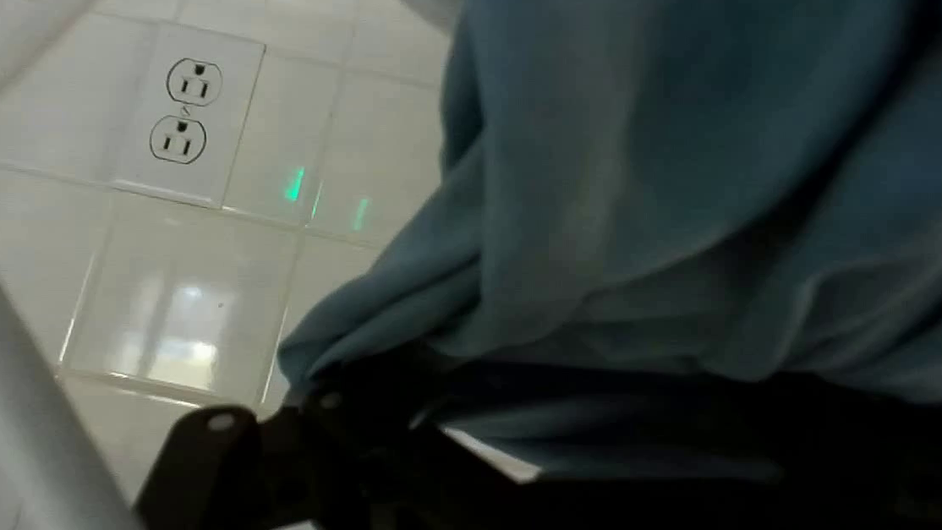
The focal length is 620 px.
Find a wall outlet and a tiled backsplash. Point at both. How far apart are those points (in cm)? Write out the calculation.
Wall outlet: at (179, 142), depth ≈ 38.7 cm
Tiled backsplash: at (160, 288), depth ≈ 37.6 cm
Difference across the image ≈ 9.1 cm
Depth difference = 38.7 - 37.6 = 1.1 cm
Distance = √(difference across the image² + depth difference²) = √(9.1² + 1.1²) = 9.2 cm
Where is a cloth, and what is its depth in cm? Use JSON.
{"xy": [698, 218], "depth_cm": 8.8}
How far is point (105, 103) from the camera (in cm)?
39.0
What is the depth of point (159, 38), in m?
0.397
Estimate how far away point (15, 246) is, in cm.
37.5
